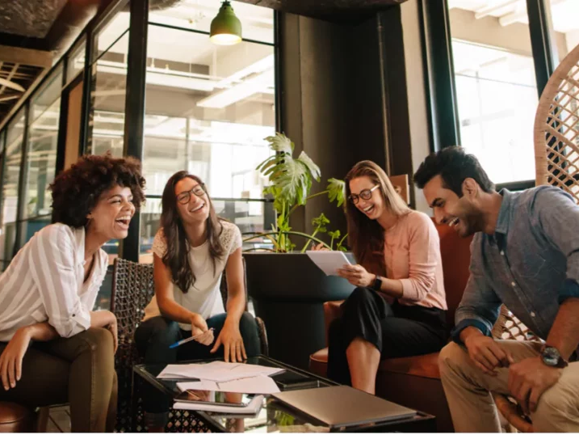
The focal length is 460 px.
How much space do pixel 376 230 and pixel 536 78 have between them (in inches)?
54.3

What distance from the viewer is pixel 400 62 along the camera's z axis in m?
3.29

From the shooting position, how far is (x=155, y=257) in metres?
2.10

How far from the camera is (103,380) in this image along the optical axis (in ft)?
4.41

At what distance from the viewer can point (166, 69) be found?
362 cm

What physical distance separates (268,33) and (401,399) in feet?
10.6

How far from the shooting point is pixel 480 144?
3143 mm

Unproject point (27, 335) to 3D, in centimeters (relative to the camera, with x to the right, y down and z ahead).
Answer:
(-77, 35, 130)

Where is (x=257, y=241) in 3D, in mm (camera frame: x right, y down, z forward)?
(-257, 187, 3579)

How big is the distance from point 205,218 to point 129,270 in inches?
19.2

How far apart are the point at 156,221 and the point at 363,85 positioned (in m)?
1.93

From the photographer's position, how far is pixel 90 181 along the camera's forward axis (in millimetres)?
1617

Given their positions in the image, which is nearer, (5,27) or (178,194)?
(178,194)

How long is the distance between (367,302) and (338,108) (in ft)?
7.58

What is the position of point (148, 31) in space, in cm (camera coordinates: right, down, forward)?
(-110, -144, 348)

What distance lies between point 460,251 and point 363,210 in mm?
488

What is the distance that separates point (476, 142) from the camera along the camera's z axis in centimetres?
317

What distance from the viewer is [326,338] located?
233cm

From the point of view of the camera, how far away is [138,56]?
3.41 m

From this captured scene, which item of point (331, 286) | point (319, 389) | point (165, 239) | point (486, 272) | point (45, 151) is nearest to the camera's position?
point (319, 389)

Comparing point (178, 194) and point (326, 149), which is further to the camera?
point (326, 149)

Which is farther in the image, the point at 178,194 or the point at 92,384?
the point at 178,194

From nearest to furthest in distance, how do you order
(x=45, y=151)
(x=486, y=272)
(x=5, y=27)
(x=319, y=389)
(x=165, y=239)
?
1. (x=319, y=389)
2. (x=486, y=272)
3. (x=165, y=239)
4. (x=5, y=27)
5. (x=45, y=151)
